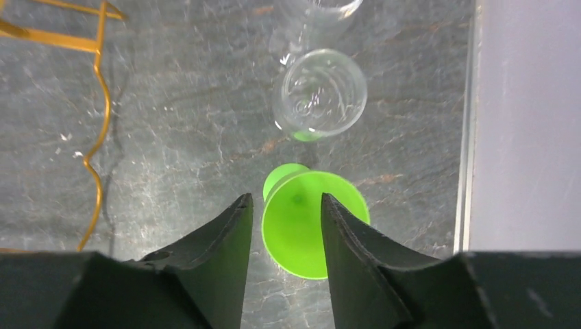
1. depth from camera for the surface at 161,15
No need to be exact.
Around 35 cm.
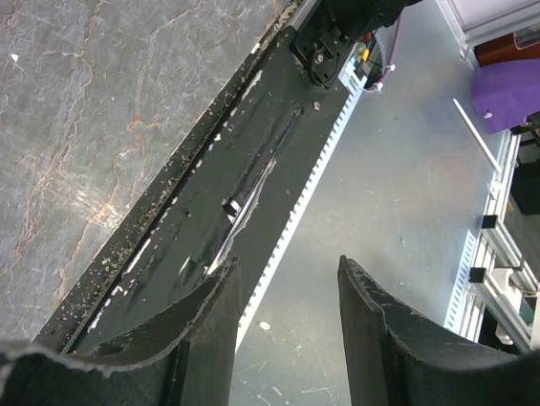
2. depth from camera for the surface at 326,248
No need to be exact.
Around 47 cm.
